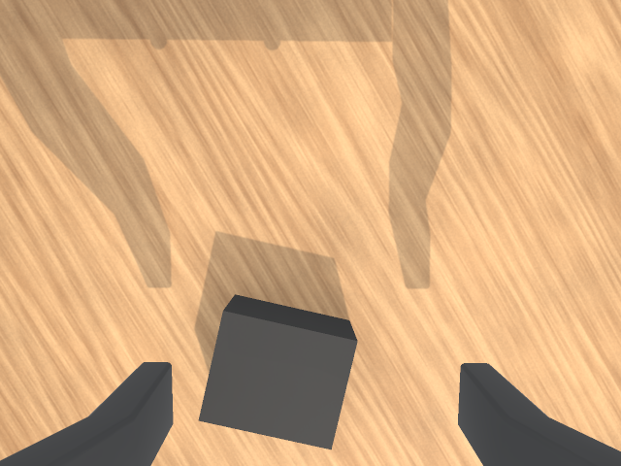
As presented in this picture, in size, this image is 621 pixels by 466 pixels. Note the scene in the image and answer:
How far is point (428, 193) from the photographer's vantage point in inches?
6.79

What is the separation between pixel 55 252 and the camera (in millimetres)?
172

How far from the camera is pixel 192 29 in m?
0.168

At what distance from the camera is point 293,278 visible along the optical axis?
174mm

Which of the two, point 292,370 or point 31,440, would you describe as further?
point 31,440

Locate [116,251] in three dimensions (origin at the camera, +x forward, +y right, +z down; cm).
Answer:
(17.2, -6.8, 0.7)

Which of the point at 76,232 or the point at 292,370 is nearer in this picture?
the point at 292,370

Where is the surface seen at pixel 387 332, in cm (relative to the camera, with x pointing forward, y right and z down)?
(17.6, 2.7, 3.5)

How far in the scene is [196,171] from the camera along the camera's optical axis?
0.171 metres

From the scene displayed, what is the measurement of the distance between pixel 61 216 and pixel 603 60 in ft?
0.641

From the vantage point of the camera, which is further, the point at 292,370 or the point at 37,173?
the point at 37,173

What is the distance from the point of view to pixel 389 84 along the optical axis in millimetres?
170

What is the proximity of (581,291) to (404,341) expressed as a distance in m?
0.066

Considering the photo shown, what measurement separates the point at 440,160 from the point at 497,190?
23 millimetres

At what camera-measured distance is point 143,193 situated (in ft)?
0.561

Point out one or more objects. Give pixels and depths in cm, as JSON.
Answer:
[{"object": "block", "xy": [278, 372], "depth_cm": 14.9}]

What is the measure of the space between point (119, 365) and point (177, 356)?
0.021 m

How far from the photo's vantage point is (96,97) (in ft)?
0.554
